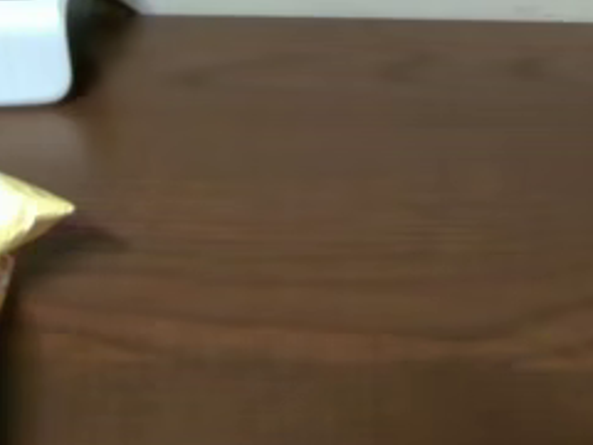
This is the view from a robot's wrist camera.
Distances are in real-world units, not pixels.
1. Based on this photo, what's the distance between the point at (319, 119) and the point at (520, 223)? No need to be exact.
14cm
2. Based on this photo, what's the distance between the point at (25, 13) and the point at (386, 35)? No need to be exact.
24cm
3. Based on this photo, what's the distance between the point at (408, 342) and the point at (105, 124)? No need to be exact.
24cm
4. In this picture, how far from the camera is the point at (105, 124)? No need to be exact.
48cm
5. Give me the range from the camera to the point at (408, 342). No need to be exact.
32cm
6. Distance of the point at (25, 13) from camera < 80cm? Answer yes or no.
yes
